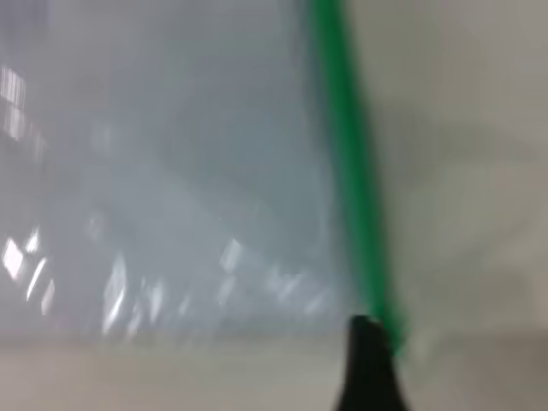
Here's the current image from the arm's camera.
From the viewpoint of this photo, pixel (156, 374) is 8 inches away.
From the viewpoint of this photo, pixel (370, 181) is 7 inches away.
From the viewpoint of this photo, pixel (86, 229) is 8 inches away.
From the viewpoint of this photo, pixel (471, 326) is 7 inches away.
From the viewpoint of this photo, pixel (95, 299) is 8 inches away.
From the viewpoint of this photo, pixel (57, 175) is 9 inches away.
